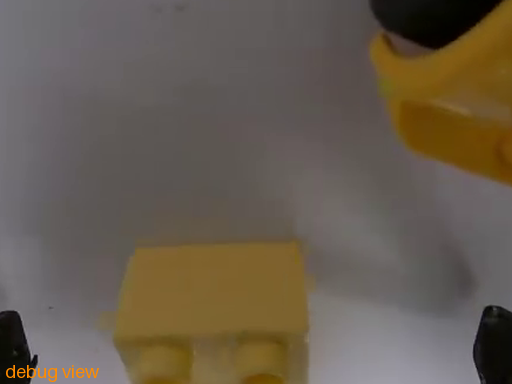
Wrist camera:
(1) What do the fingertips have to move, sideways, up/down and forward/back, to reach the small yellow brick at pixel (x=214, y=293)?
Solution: 7 millimeters to the left, then 19 millimeters up, then 9 millimeters back
